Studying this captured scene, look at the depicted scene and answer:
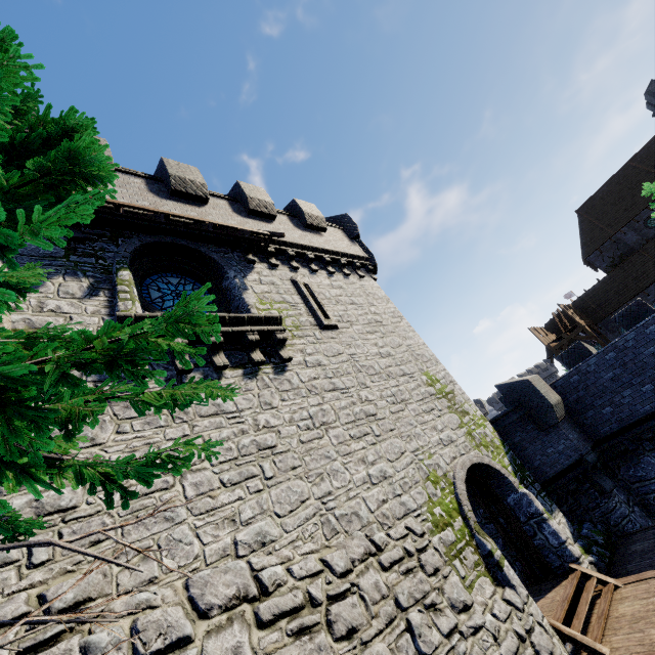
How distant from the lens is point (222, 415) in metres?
7.07

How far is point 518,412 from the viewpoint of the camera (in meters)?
12.7

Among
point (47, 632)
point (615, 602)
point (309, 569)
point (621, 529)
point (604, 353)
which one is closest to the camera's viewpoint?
point (47, 632)

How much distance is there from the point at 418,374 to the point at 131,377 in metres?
11.5

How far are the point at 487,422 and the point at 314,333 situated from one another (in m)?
7.56

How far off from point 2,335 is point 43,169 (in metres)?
1.86

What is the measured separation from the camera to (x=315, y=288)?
1289 cm

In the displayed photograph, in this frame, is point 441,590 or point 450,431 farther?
point 450,431

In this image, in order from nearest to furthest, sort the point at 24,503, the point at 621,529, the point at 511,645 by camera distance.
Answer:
the point at 24,503 < the point at 511,645 < the point at 621,529

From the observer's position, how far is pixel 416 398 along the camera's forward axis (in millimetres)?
11156

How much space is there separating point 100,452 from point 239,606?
3251 millimetres

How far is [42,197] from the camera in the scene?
2.33m

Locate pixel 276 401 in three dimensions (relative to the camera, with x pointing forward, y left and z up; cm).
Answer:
(805, 125, -182)

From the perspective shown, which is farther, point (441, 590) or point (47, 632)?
point (441, 590)

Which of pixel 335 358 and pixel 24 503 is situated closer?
pixel 24 503

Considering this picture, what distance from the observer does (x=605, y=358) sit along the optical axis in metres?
12.7

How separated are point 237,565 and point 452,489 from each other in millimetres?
6316

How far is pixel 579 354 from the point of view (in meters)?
16.7

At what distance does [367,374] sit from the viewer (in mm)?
10734

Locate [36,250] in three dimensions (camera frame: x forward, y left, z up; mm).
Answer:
(7555, 6717, 1782)

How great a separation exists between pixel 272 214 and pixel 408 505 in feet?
38.7

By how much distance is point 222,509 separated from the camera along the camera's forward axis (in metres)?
5.80

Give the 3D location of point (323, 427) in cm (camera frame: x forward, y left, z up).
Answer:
(825, 9, -251)
